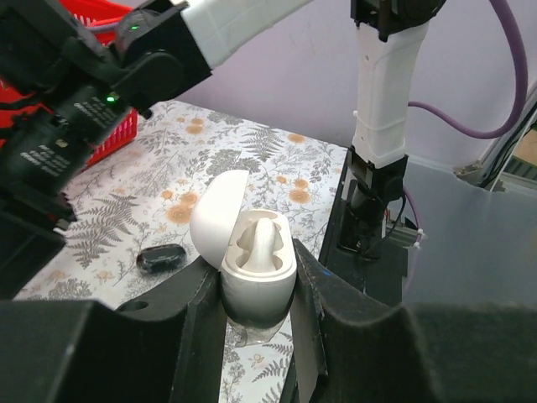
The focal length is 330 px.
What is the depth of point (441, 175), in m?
0.750
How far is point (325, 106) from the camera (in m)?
0.790
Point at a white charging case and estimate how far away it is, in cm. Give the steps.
Location: (247, 243)
Endpoints: (214, 179), (282, 318)
Size in pixels = sqrt((282 - 214)^2 + (318 - 179)^2) = 155 px
Real size ≈ 5.1 cm
Depth = focal length * real size / size in pixels = 330 * 5.1 / 155 = 10.9 cm
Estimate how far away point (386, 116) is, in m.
0.418
